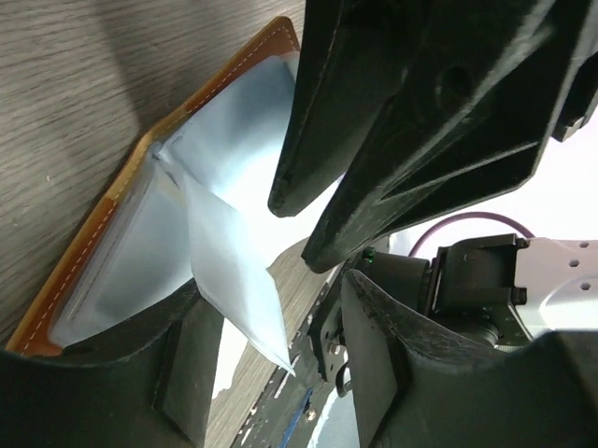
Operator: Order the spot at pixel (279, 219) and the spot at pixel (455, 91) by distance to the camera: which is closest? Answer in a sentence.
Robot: That's the spot at pixel (455, 91).
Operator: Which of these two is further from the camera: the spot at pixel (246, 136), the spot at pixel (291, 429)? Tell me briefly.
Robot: The spot at pixel (291, 429).
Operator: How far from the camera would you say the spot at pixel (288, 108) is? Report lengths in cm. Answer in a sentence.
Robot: It's about 17.0 cm away.
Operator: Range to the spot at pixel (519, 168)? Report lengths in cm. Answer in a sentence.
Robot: Its depth is about 12.7 cm.
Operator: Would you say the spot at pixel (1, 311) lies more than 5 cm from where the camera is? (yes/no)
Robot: yes
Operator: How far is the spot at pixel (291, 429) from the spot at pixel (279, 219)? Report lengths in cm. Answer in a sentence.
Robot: I get 18.2 cm.
